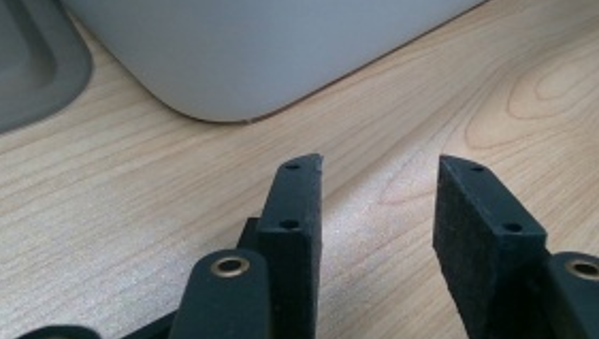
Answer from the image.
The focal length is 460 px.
[request] How much distance separates the camera from point (x=152, y=124)?
[reply] 15.0cm
[request] Could you estimate how far point (x=120, y=139) is from the camera?
[reply] 14.5cm
[request] Which one is closer to the lens, point (x=421, y=54) or point (x=143, y=310), in this image?
[reply] Point (x=143, y=310)
